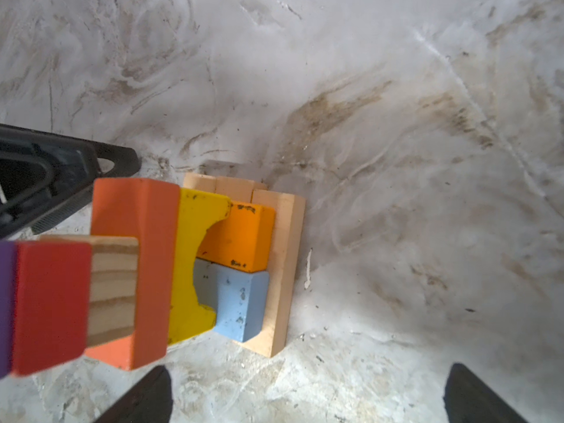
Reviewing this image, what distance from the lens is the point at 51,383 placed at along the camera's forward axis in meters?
0.255

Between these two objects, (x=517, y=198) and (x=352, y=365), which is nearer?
(x=517, y=198)

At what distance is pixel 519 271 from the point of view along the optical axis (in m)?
0.105

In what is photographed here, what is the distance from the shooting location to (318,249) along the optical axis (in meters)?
0.147

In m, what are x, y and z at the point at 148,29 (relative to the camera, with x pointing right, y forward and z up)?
(-0.096, 0.226, 0.124)

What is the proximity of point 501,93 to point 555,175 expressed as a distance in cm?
3.7

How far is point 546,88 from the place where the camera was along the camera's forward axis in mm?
105

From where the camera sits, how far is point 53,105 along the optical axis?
0.283m

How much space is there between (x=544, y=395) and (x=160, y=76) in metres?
0.265

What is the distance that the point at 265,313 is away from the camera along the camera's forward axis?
0.467 feet

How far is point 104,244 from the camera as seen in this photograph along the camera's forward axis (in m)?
0.091

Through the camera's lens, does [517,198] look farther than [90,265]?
Yes

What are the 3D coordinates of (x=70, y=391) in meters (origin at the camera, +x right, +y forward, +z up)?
(-0.163, 0.242, -0.131)

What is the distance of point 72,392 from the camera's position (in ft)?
0.790

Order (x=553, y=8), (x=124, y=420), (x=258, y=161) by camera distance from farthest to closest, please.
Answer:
(x=258, y=161) > (x=553, y=8) > (x=124, y=420)

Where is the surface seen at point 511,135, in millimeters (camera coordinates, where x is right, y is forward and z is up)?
(93, 110, 29)

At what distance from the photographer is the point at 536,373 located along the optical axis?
0.330 feet

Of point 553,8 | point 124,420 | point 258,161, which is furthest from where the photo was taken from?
point 258,161

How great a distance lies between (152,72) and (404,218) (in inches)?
7.79

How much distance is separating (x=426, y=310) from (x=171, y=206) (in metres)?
0.110

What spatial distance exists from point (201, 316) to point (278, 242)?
45 mm

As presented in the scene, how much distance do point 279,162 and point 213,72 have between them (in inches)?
3.00

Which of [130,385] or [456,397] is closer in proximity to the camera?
[456,397]
